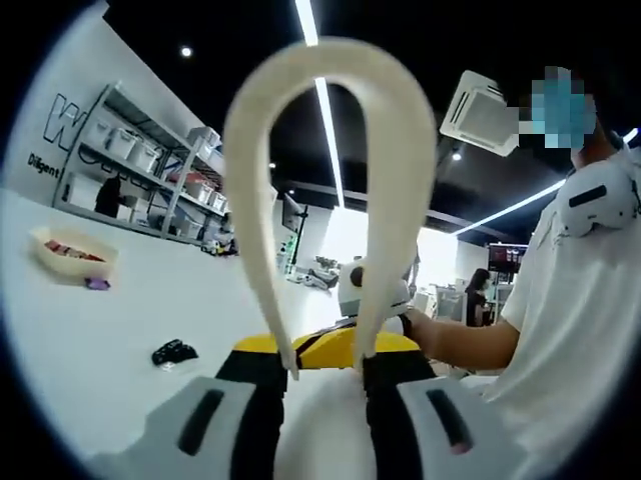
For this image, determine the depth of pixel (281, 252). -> 132.7cm
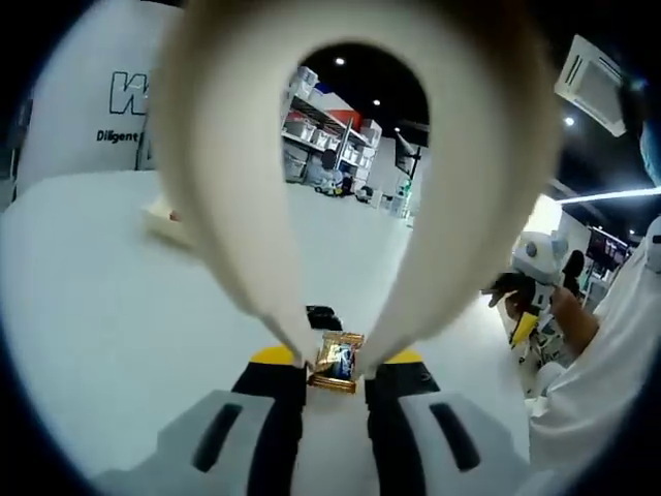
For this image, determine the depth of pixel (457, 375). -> 16.0cm
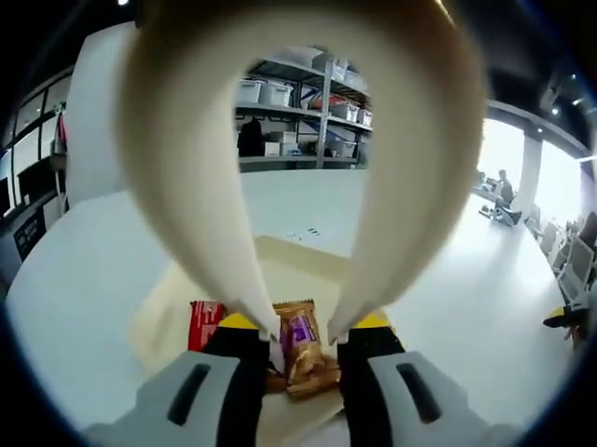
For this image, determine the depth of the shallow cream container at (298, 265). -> 22.0cm
